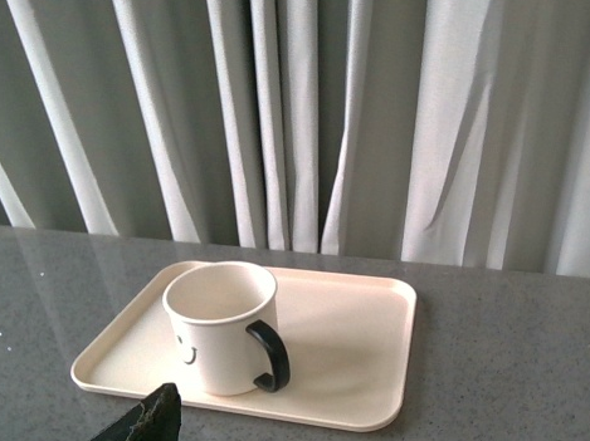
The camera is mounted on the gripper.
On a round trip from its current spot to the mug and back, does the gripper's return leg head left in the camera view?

No.

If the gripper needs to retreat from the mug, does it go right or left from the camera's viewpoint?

Right.

